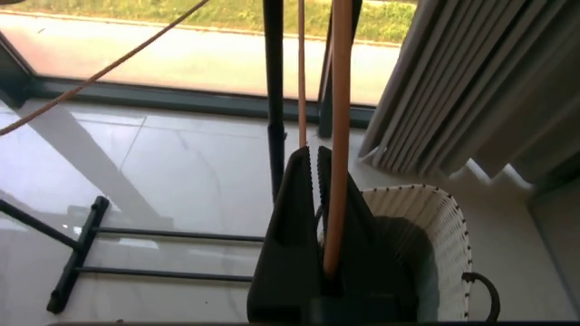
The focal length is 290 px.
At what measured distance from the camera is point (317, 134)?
1.175 meters

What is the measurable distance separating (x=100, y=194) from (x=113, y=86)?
0.449 meters

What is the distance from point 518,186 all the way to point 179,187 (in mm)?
1310

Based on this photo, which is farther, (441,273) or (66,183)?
(66,183)

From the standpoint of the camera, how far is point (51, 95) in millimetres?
1209

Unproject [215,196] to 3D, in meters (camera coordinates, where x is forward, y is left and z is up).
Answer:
(1.047, 0.262, -0.120)

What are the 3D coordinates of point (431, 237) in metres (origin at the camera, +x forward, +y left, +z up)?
(0.822, -0.407, -0.213)

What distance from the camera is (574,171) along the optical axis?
0.981 metres

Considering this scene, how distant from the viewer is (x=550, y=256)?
3.439 ft

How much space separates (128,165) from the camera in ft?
3.561

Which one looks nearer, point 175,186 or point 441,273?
point 441,273

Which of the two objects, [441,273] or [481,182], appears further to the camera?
[481,182]

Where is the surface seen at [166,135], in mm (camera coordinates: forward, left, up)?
(1121, 470, 105)

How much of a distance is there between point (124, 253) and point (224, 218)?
360mm

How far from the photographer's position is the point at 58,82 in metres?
1.204

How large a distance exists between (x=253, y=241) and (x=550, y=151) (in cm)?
101.3

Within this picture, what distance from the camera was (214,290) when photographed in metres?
0.950

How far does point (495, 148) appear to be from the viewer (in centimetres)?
100.0

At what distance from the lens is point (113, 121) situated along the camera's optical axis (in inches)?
45.03

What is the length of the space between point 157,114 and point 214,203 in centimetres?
43.5

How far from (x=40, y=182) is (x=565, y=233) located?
6.239ft
